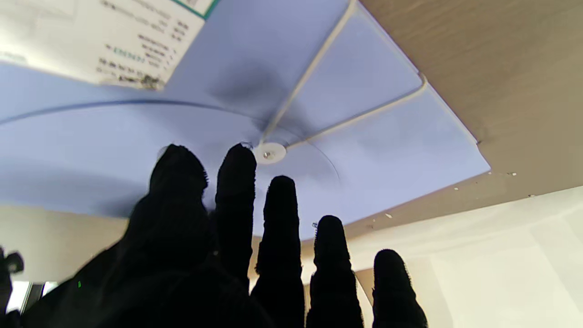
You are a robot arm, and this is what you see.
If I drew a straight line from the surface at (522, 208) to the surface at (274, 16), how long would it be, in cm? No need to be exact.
roughly 49 centimeters
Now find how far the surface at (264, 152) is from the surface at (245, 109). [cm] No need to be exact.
roughly 5 centimeters
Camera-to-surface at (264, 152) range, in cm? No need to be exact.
roughly 20 centimeters
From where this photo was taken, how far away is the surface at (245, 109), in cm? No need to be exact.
roughly 15 centimeters
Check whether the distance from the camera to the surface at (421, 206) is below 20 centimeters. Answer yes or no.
no
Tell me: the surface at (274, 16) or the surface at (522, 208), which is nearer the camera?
the surface at (274, 16)
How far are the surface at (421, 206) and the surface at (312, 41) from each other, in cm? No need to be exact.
roughly 34 centimeters
